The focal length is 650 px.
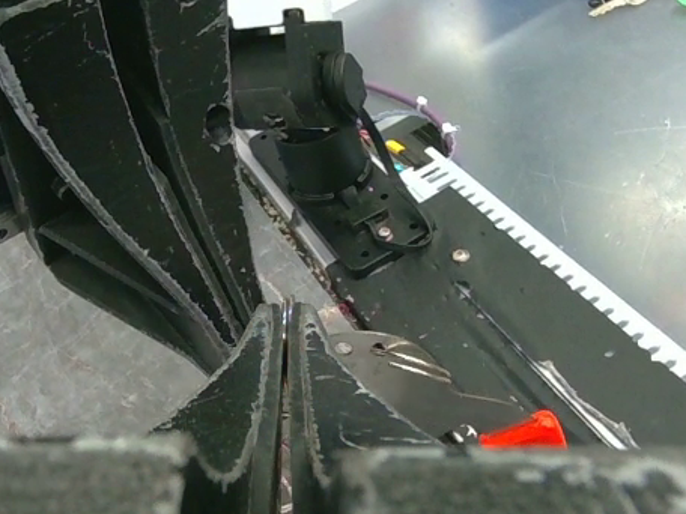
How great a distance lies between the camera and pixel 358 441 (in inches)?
3.01

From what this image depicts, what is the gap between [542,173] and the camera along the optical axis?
472 millimetres

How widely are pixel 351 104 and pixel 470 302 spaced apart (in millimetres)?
146

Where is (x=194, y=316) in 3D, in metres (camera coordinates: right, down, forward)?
(-0.037, 0.015, 0.160)

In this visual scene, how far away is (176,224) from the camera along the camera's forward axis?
14.8cm

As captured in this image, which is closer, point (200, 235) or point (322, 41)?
point (200, 235)

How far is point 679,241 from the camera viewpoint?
1.335 ft

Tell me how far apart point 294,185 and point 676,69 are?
0.306 m

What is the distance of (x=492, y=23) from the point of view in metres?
0.615

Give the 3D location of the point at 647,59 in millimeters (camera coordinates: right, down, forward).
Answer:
(240, -157, 527)

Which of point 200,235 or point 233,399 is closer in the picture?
point 233,399

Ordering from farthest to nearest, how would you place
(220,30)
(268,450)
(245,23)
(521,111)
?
(521,111)
(245,23)
(220,30)
(268,450)

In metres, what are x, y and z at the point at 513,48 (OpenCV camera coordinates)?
(0.149, -0.184, 0.580)

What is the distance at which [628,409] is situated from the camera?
0.343 meters

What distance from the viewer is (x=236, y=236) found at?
158mm

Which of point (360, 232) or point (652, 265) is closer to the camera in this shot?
point (652, 265)

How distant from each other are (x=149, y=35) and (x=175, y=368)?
336 mm

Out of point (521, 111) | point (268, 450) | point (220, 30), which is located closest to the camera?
point (268, 450)

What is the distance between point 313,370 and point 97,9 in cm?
7.5

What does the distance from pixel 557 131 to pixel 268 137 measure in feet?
0.756

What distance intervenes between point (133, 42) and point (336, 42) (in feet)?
0.972

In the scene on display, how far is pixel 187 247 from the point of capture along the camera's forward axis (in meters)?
0.150

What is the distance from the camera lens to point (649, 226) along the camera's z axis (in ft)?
1.374
